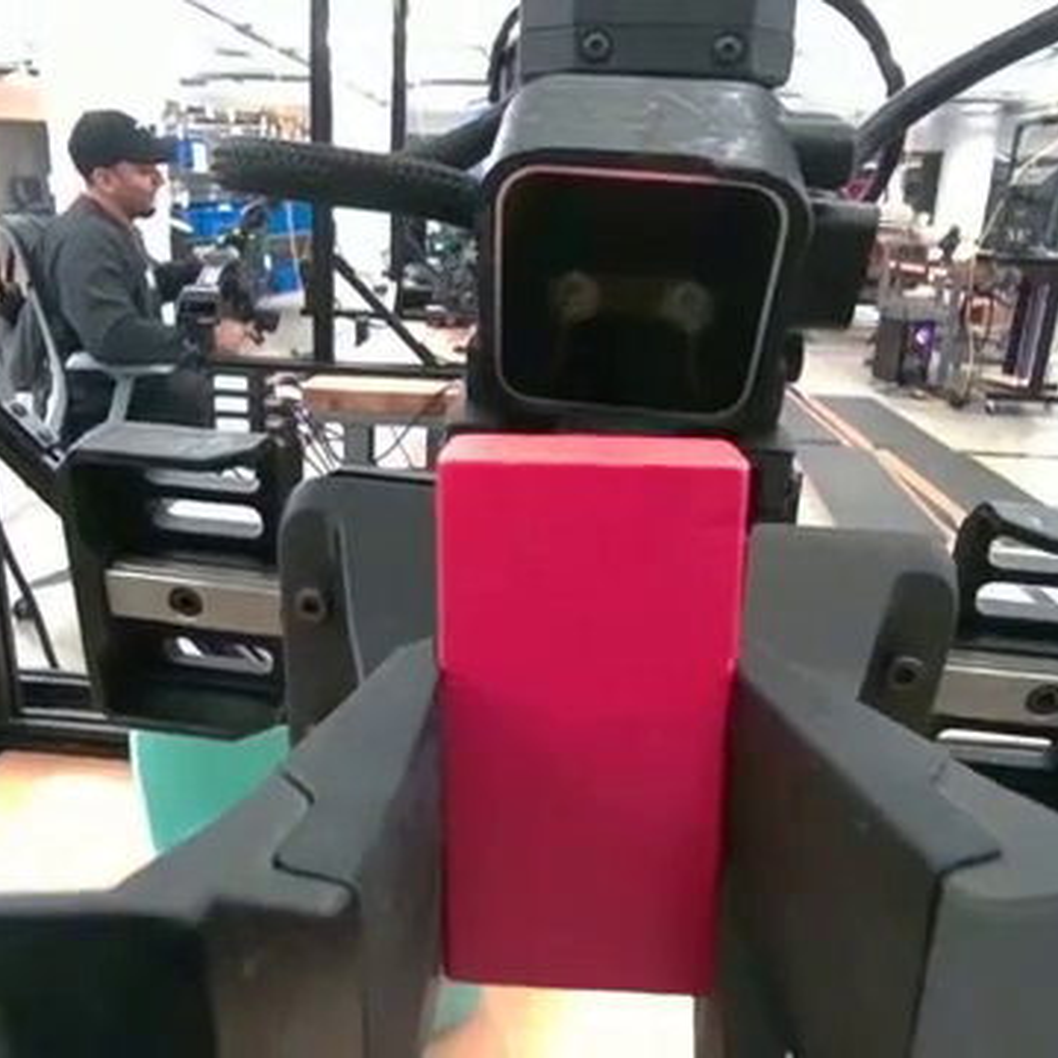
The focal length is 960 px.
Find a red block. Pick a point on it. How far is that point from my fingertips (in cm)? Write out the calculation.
Where the fingertips would meet: pixel (590, 683), depth ≈ 10.9 cm
Red block: pixel (592, 524), depth ≈ 8.9 cm
Forward = object depth - fingertip depth = 8.9 - 10.9 = -2.0 cm
Right of the fingertips ≈ -0.2 cm
Down from the fingertips ≈ -1.8 cm
Straight-line distance = √(forward² + right² + down²) = √((-2.0)² + (-0.2)² + (-1.8)²) = 2.7 cm
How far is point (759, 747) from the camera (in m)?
0.088
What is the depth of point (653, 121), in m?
0.150
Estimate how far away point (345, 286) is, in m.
2.033
